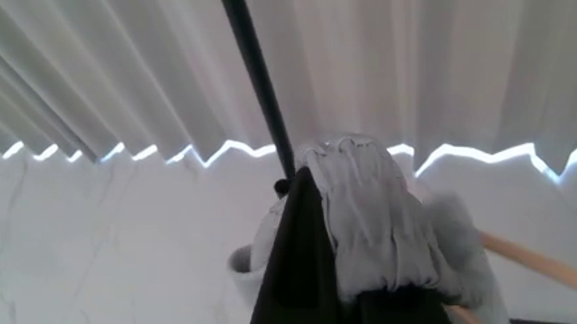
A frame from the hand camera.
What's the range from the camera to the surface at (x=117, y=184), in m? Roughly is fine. 1.68 meters.
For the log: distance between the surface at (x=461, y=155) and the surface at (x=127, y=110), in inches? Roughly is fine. 46 inches.
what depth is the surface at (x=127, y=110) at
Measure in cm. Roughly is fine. 155 centimeters.
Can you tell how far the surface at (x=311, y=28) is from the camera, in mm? 1176 millimeters.
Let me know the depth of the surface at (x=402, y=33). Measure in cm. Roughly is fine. 113 centimeters.
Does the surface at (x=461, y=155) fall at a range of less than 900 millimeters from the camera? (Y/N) N.
